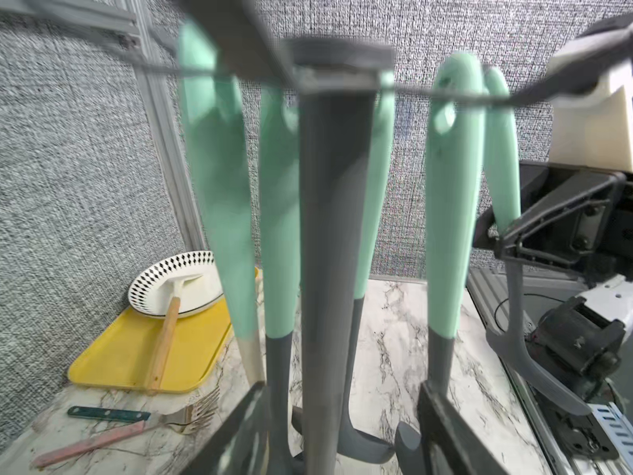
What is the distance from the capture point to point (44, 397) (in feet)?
1.367

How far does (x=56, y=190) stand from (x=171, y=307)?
9.16 inches

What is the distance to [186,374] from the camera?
0.426 meters

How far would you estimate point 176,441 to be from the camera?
0.356 m

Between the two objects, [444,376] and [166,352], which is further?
[166,352]

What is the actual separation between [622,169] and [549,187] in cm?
3.6

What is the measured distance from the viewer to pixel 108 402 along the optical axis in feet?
1.307

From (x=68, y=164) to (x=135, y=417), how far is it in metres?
0.366

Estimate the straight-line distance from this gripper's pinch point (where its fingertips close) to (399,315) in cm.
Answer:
47.3

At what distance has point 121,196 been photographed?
537 millimetres

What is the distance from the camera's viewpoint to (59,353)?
0.441 meters

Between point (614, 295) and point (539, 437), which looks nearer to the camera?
point (614, 295)

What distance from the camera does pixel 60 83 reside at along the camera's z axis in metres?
0.431

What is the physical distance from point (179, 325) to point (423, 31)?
0.662 metres

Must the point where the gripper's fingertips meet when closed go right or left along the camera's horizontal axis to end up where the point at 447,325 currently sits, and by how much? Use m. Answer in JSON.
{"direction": "right", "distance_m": 0.048}

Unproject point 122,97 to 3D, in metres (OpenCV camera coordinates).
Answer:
(-0.355, -0.241, 0.527)

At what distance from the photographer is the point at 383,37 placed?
0.475 meters

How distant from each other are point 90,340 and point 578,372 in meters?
0.742

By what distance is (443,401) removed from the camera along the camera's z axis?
6.7 centimetres

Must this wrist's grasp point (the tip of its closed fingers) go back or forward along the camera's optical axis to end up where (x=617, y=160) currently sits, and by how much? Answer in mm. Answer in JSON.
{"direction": "forward", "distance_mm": 53}

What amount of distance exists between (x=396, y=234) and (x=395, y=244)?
0.028 metres

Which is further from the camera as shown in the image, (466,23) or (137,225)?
(137,225)

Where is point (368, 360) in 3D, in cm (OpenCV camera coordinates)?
(9.1, 19.8, 44.5)

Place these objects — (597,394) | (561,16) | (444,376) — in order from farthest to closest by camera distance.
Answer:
(561,16) > (597,394) > (444,376)

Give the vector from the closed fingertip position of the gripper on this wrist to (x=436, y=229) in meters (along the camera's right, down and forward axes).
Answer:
(0.036, -0.055, 0.001)

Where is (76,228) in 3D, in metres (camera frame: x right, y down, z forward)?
(-0.384, -0.013, 0.463)

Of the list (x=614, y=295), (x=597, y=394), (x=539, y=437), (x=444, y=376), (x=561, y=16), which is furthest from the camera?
(x=561, y=16)
